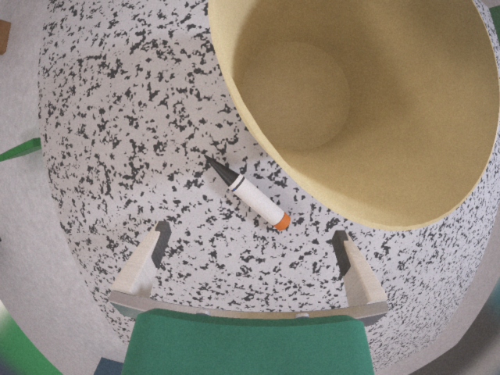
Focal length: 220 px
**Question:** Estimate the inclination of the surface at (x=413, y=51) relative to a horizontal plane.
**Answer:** Approx. 89 deg

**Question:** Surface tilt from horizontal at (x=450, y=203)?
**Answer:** Approx. 89 deg

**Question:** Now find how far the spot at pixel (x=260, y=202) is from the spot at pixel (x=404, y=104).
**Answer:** Approx. 152 mm

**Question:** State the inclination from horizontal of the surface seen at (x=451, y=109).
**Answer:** Approx. 89 deg

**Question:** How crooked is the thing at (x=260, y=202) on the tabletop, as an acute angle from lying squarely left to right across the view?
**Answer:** Approx. 42 deg

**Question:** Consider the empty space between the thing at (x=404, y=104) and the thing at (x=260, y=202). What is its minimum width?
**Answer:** Approx. 40 mm

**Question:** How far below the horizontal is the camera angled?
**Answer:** Approx. 74 deg

